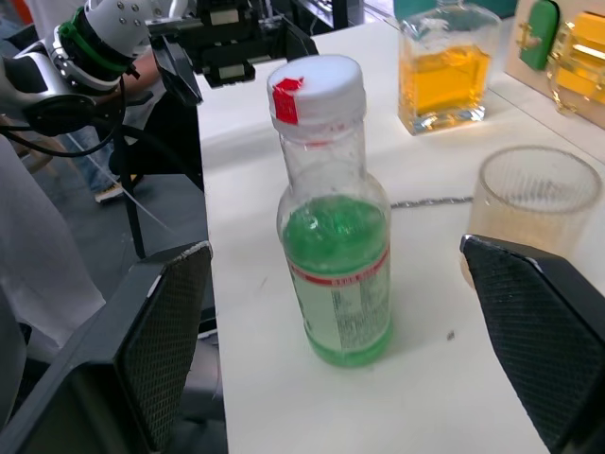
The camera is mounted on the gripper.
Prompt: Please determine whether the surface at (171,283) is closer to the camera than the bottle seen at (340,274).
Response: yep

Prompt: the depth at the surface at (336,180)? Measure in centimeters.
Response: about 16.7 centimetres

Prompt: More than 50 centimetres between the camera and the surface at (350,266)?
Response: nope

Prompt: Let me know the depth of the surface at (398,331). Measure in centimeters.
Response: about 26.7 centimetres

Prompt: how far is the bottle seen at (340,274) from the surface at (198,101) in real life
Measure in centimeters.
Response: about 16.7 centimetres

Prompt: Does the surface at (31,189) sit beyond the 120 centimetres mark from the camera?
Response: nope

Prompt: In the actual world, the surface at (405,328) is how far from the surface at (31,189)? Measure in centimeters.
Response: about 81.0 centimetres

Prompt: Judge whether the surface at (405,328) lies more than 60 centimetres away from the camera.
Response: nope

